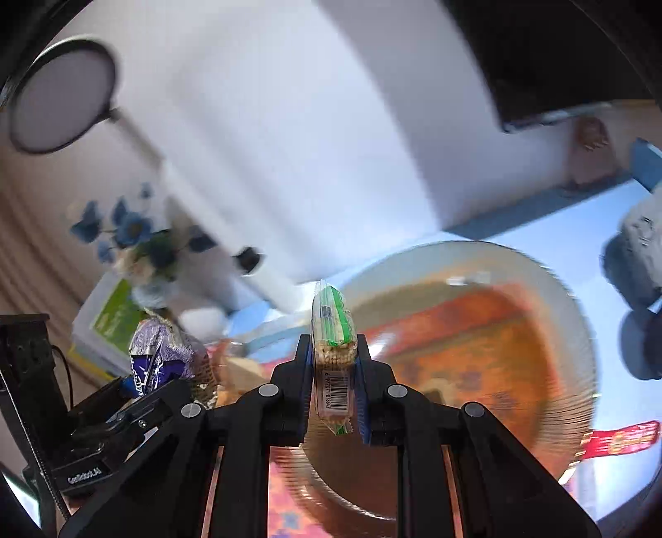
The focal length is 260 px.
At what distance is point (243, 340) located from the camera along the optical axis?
0.420 metres

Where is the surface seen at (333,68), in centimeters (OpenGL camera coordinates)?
(0.7, 22.5, -20.6)

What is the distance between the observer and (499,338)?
194mm

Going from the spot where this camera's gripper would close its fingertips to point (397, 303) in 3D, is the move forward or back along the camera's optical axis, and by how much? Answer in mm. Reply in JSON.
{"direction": "forward", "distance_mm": 126}

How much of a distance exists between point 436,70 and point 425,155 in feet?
0.363

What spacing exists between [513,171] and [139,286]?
24.11 inches

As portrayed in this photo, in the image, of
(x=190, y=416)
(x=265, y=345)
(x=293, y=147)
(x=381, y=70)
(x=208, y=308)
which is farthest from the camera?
(x=208, y=308)

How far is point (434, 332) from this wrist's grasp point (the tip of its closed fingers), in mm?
152

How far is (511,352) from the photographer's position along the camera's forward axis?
0.179m

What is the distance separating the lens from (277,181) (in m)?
0.317

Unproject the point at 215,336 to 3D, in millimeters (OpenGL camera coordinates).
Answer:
(-228, -119, -475)

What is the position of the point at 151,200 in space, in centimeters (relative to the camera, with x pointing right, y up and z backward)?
(-30.0, 13.1, -34.4)

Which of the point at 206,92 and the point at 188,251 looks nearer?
the point at 206,92

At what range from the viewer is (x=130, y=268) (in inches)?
13.57

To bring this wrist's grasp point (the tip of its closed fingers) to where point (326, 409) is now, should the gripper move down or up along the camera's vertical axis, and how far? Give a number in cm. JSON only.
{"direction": "down", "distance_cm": 2.0}

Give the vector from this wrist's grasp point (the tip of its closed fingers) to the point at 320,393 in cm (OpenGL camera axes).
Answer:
(-0.4, -1.2, 3.0)

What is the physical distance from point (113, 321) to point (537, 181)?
2.812ft

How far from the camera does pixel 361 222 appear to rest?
13.92 inches

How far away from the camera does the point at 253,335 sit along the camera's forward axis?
0.417 m

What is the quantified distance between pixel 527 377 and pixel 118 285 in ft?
2.485

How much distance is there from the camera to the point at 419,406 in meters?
0.068

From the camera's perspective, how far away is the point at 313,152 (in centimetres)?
28.4

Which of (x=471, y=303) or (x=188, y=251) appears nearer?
(x=471, y=303)

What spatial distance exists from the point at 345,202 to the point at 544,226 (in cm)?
28.2

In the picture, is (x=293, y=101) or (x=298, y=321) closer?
(x=293, y=101)

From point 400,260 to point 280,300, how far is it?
0.666 ft

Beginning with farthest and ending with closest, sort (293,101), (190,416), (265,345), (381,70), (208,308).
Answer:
(208,308) > (265,345) > (293,101) > (381,70) > (190,416)
